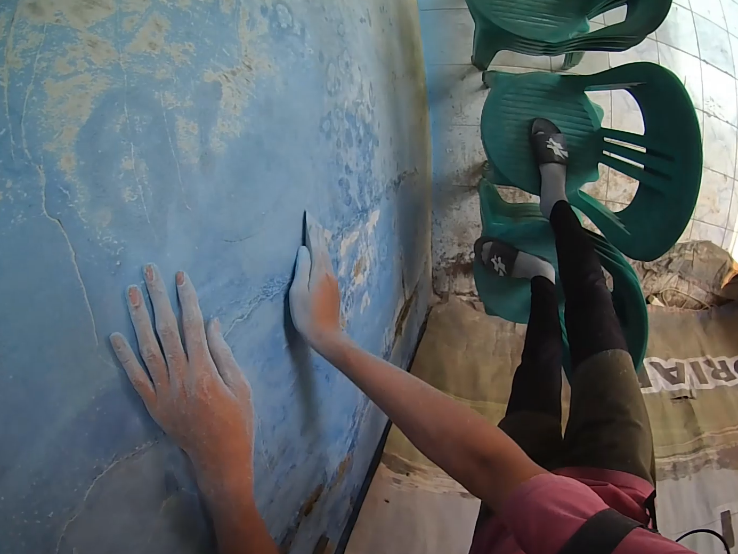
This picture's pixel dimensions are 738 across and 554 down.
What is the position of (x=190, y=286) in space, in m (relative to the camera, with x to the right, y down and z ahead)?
(-0.153, 0.006, 0.252)

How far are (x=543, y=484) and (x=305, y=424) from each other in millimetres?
406

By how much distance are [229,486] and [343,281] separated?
447 millimetres

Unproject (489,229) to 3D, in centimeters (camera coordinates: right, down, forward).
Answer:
(37.9, -15.3, 98.2)

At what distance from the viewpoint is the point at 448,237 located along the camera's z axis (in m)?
1.666

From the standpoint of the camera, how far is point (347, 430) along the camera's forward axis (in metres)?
0.693

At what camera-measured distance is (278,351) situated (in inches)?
16.74

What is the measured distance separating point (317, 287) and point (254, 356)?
119mm

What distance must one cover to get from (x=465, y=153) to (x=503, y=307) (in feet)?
2.594

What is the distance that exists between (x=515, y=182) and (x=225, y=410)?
0.916m

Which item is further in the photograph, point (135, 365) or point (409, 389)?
point (409, 389)

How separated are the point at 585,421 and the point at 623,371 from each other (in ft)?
0.322

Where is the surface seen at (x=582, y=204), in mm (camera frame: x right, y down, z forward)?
(598, -219, 768)

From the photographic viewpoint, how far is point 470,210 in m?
1.558

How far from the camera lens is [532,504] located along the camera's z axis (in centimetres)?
18.4

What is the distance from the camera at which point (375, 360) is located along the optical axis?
1.201 ft

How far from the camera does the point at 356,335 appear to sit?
0.720 m

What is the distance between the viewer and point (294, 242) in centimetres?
44.3

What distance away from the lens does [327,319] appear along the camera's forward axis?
40.5 cm
